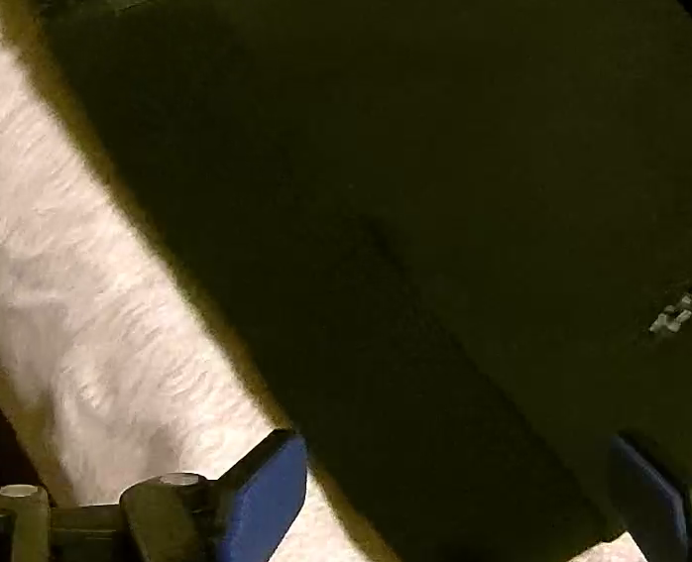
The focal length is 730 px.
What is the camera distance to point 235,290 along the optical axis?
0.231 meters

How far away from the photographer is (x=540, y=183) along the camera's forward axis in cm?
26.5

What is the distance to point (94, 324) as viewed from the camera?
227mm

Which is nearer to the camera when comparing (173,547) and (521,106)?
(173,547)

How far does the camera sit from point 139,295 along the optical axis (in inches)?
9.00

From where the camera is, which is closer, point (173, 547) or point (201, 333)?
point (173, 547)

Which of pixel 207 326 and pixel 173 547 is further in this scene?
pixel 207 326

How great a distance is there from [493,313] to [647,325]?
0.064 meters

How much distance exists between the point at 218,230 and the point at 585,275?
0.426ft

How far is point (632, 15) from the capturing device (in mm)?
306

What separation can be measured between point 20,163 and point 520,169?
17.9 cm

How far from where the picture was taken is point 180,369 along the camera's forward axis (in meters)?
0.224

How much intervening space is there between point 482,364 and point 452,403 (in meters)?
0.017

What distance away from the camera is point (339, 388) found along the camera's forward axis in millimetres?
228

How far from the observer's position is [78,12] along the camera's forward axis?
0.241 m

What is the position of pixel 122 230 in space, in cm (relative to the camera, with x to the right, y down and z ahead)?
(-7.2, -1.6, 23.2)

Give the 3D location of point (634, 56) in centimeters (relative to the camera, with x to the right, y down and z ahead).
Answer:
(12.5, -9.9, 29.8)

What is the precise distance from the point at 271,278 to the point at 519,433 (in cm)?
9.4

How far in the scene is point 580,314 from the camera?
253mm

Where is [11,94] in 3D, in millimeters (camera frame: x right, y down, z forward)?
(-120, -64, 239)

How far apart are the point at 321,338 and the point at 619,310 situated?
0.361 ft
